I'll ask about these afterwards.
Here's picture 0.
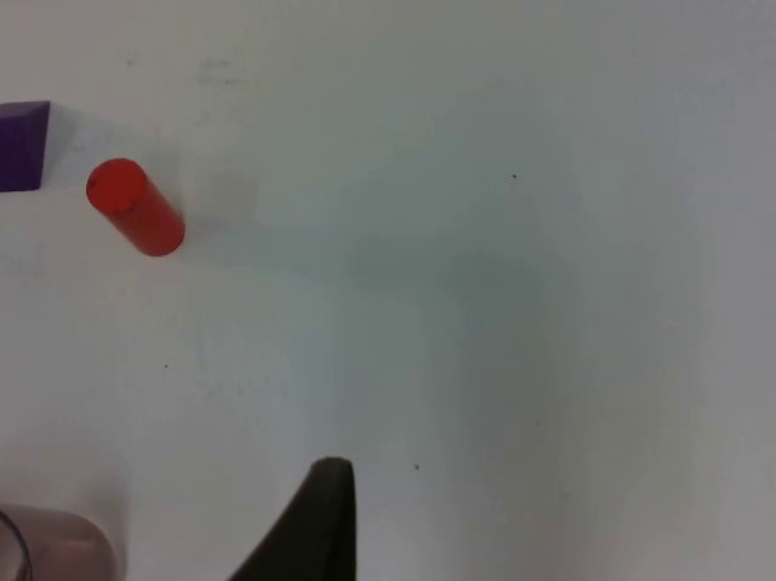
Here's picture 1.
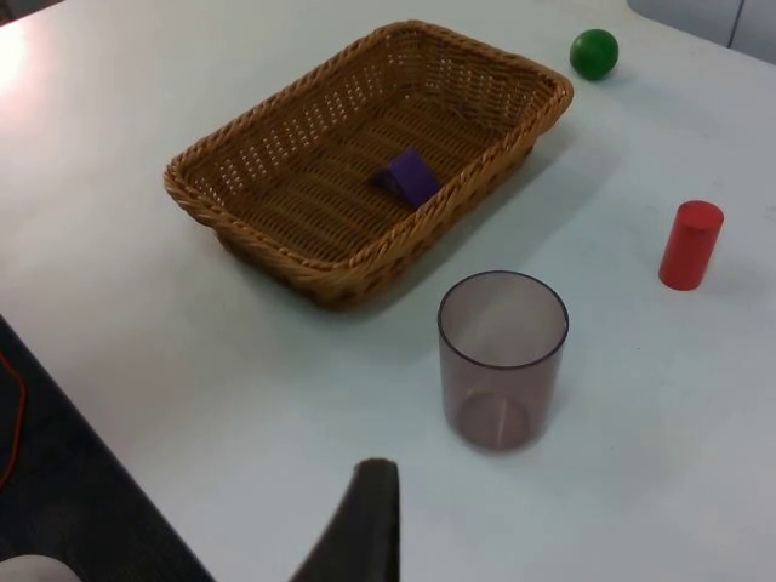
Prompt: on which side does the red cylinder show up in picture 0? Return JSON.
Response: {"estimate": "left"}

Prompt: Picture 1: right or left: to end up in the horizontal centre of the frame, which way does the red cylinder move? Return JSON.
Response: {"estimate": "left"}

